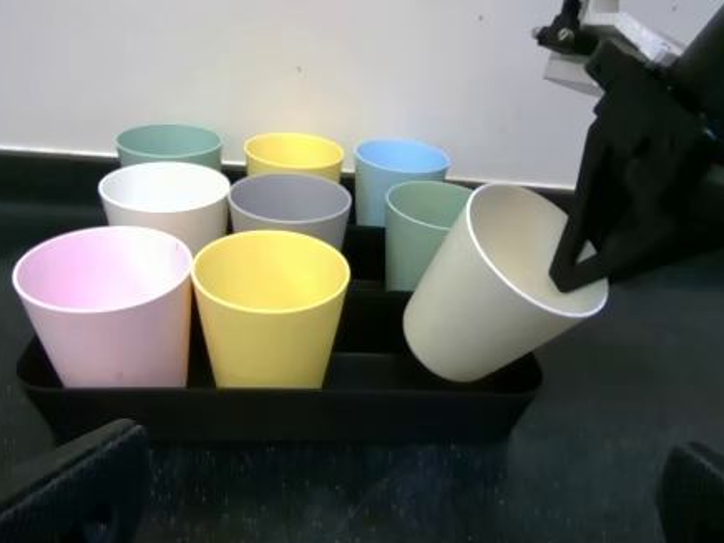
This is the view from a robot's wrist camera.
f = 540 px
Would moving the yellow cup near 273,274 a bit to the right, as the camera sees it, bring it sideways closer to the white cup near 490,308? -> Yes.
The white cup near 490,308 would fall on which page of a book spread, right or left, if the image is printed mirrored? -> Left.
If the arm drove the camera straight at either of the green cup near 427,201 or the white cup near 490,308 at the same speed, which would leave less time to stop before impact? -> The white cup.
Looking from the camera, should the label 'the yellow cup near 273,274 is on the right of the pink cup near 102,283' be rejected? -> No.
